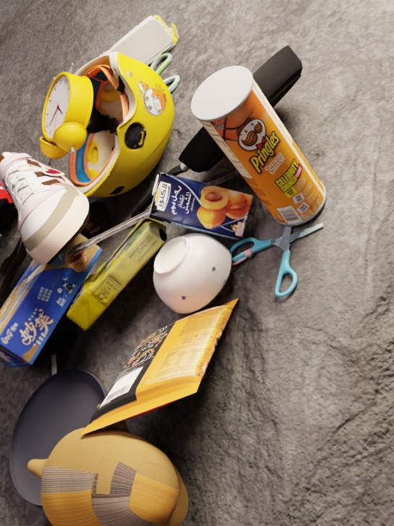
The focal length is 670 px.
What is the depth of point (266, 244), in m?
0.85
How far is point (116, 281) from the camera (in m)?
0.96
